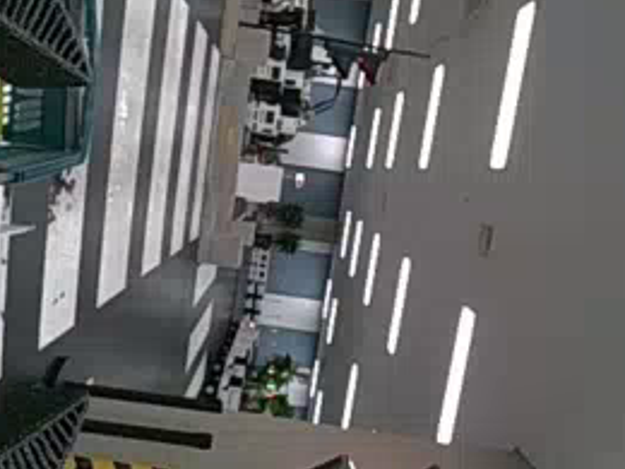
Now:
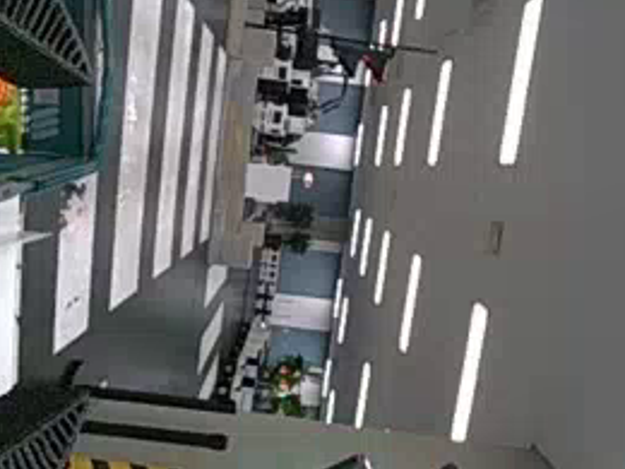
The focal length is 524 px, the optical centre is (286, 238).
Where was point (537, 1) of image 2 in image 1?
[530, 8]
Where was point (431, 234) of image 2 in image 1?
[422, 236]
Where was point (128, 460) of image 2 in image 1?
[111, 458]
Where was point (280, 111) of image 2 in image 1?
[272, 111]
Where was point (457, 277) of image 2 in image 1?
[448, 280]
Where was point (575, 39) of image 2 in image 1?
[567, 46]
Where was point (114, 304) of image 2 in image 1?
[101, 301]
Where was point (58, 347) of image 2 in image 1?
[43, 343]
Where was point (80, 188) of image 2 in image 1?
[69, 184]
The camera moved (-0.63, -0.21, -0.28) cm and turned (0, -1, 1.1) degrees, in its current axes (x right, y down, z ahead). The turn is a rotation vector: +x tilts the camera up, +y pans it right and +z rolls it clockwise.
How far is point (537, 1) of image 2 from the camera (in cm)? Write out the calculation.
Match in image 1: (530, 8)
Lens distortion: small
With the camera's turn undone = (530, 8) rotated by (0, 1, -1.1) degrees = (537, 1)
Shift in x = 537 - 537 = 0 px, too small to triangulate
Depth ≈ 390.6 cm
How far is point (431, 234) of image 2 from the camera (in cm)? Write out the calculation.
Match in image 1: (422, 236)
Lens distortion: small
With the camera's turn undone = (422, 236) rotated by (0, 1, -1.1) degrees = (432, 233)
Shift in x = 432 - 431 = 1 px, too small to triangulate
Depth ≈ 613.0 cm
